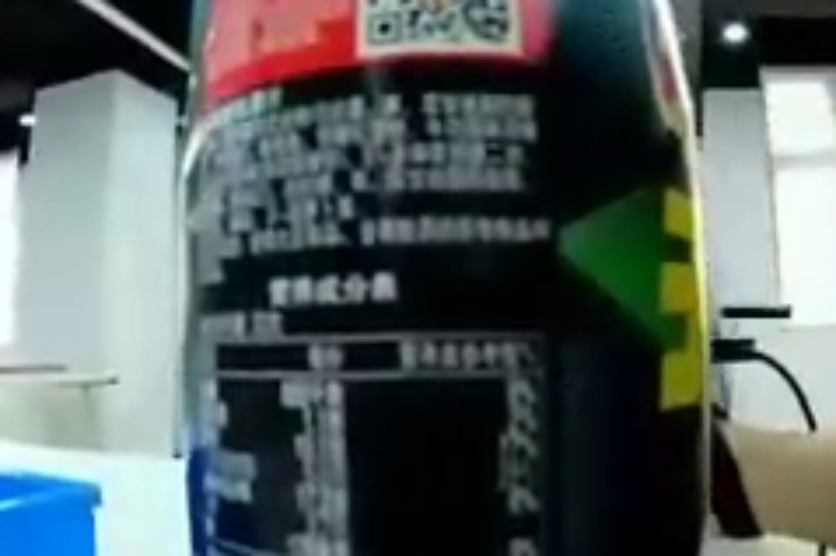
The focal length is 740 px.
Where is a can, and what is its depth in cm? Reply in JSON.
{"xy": [449, 351], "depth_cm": 6.7}
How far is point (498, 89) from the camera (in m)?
0.069
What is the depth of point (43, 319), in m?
4.011
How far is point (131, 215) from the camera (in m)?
4.128
